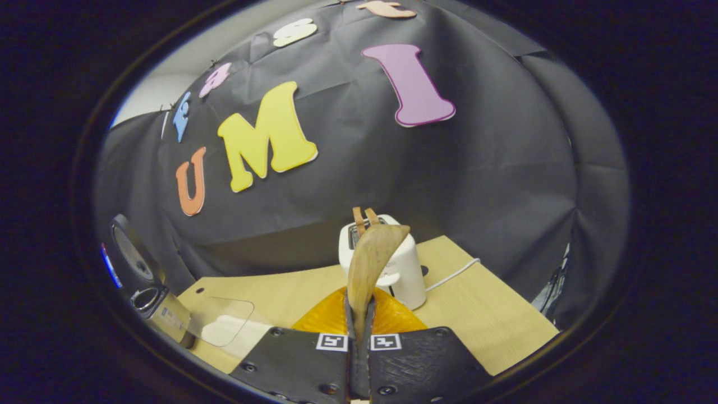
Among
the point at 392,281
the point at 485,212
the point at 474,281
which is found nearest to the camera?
the point at 392,281

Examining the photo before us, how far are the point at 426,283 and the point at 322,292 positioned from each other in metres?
0.27

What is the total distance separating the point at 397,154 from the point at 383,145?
0.04m

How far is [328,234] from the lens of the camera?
513mm

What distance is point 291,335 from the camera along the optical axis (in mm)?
67

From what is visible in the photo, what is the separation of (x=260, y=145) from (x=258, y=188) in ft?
0.49

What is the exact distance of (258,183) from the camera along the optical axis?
1.609 ft

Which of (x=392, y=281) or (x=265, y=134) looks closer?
(x=392, y=281)

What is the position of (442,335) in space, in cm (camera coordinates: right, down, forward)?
(4.1, 6.3, 6.3)

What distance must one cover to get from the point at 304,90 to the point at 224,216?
0.54m

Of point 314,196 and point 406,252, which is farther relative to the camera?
point 314,196

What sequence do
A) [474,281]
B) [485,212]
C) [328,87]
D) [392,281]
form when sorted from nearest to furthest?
1. [392,281]
2. [474,281]
3. [328,87]
4. [485,212]

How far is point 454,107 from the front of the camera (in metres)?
0.33

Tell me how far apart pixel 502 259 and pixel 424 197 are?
36.1 cm

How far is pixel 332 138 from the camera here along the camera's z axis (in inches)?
15.91

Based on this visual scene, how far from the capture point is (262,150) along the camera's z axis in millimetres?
452

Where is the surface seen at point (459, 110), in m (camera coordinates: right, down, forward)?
(0.262, -0.310, 0.332)

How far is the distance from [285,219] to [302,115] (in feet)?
1.10

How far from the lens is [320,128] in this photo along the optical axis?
40.1 cm

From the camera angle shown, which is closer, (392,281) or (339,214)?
(392,281)

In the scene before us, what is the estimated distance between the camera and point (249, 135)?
1.455 ft

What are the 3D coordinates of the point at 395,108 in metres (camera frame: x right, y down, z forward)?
(0.093, -0.289, 0.348)

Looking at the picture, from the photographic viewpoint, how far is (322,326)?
0.271 ft
